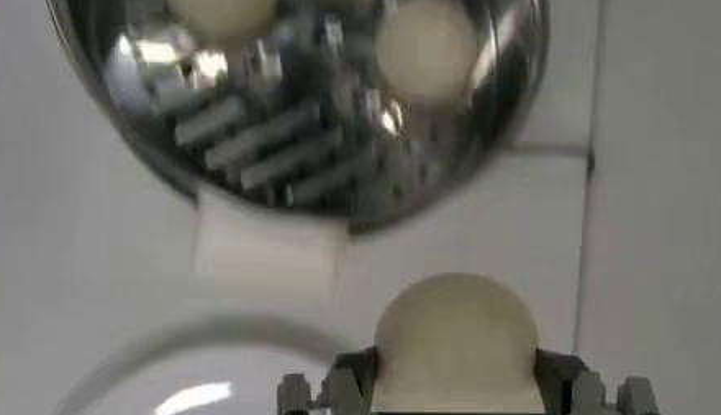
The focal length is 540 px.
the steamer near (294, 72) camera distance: 39 cm
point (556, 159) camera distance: 59 cm
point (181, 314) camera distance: 49 cm
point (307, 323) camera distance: 51 cm
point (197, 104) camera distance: 38 cm
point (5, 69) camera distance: 50 cm
